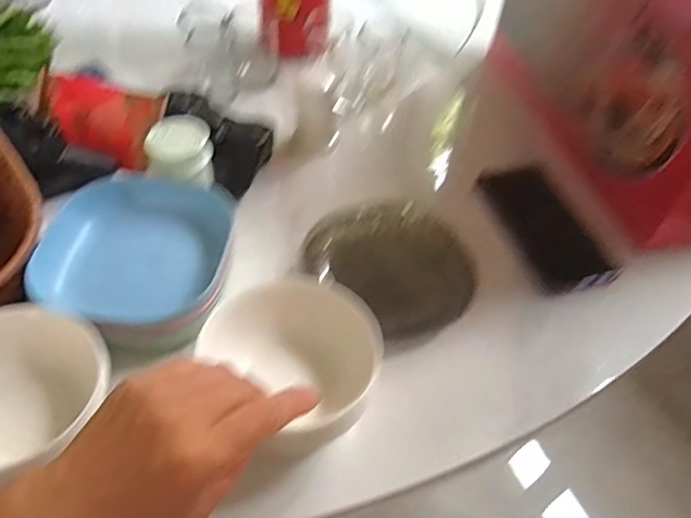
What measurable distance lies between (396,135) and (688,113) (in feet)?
1.217

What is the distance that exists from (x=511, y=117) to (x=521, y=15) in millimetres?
120

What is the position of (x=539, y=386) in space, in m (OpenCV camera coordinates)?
(0.151, 0.100, 0.424)

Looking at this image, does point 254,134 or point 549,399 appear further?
point 254,134

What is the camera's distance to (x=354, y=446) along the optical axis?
0.381m

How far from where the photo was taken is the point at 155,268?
1.521 feet

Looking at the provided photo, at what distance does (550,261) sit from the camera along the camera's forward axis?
2.236 ft

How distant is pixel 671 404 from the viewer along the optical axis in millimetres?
1329

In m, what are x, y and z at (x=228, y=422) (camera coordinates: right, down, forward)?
(-0.055, 0.077, 0.255)

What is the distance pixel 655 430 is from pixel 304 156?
4.035 feet

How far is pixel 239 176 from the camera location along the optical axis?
1.759 ft

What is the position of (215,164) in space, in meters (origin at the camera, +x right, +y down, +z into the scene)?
(-0.124, -0.089, 0.539)

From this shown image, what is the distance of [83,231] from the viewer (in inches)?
18.02

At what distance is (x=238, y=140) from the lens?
1.770 feet

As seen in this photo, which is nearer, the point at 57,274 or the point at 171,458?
the point at 171,458

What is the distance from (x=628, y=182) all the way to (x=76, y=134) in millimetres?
541

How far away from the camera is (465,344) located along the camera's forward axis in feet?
1.442

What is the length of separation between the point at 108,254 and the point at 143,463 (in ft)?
0.850

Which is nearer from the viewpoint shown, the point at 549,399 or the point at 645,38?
the point at 549,399

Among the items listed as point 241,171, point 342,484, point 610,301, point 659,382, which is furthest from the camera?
point 659,382

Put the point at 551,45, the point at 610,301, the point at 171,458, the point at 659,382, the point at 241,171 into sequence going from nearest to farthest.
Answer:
1. the point at 171,458
2. the point at 610,301
3. the point at 241,171
4. the point at 551,45
5. the point at 659,382

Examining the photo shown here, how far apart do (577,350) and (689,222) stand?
0.175m

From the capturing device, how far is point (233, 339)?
38.2cm
